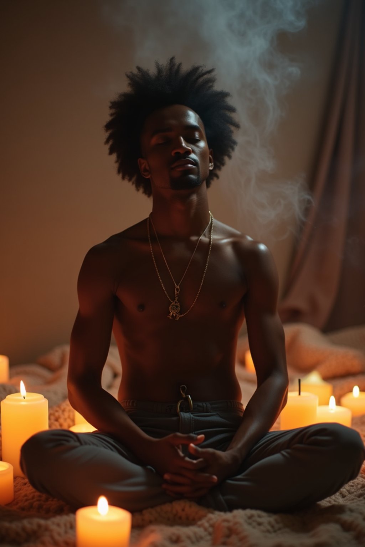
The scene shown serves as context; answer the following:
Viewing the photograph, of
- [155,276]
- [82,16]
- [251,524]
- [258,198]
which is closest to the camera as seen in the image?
[251,524]

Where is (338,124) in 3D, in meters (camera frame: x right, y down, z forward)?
(0.99, -0.94, 4.02)

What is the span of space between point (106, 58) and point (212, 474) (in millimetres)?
2524

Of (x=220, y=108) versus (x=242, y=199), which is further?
(x=242, y=199)

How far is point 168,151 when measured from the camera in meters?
2.14

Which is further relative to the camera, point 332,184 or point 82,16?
point 332,184

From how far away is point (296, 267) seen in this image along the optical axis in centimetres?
417

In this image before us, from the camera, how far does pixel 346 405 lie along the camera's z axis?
111 inches

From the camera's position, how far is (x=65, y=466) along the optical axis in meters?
1.70

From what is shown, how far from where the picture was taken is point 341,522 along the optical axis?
5.50ft

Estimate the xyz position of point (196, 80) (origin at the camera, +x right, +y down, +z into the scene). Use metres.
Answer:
(0.05, -0.71, 2.33)

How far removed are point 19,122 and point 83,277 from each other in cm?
161

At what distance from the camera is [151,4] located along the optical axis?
3539mm

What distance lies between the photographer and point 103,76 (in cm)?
352

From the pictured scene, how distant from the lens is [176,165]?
6.90ft

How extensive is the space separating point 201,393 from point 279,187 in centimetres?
231

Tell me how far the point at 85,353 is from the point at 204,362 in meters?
0.38

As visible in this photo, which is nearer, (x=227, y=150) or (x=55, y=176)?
(x=227, y=150)

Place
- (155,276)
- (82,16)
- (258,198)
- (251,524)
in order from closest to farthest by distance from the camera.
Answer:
(251,524) < (155,276) < (82,16) < (258,198)

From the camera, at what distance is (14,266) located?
3469mm

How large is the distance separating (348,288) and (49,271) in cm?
189

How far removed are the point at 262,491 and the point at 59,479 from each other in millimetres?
549

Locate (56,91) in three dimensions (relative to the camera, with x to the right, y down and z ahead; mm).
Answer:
(-681, -980, 3432)
